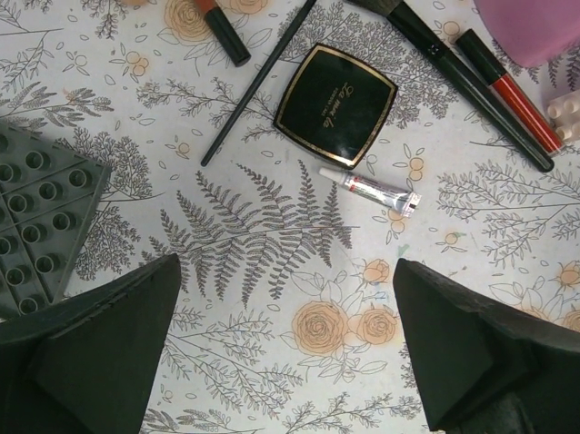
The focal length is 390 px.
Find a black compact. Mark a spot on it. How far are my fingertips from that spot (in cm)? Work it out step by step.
Where the fingertips would meet: at (284, 269), depth ≈ 14.9 cm
Black compact: at (335, 107), depth ≈ 25.2 cm
Ahead = object depth − fingertip depth = 25.2 − 14.9 = 10.3 cm
Right of the fingertips ≈ 3.1 cm
Down from the fingertips ≈ -9.1 cm
Straight-line distance = √(ahead² + right² + down²) = √(10.3² + 3.1² + (-9.1)²) = 14.1 cm
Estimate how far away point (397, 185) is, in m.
0.274
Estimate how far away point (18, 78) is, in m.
0.271
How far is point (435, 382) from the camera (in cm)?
11.0
